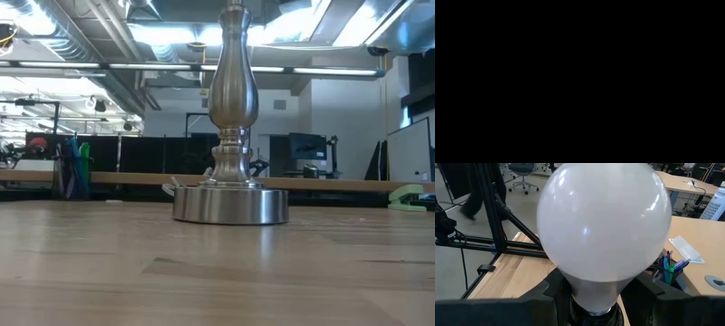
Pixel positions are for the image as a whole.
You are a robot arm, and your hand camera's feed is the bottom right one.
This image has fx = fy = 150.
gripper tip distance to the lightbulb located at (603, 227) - 6.3 centimetres
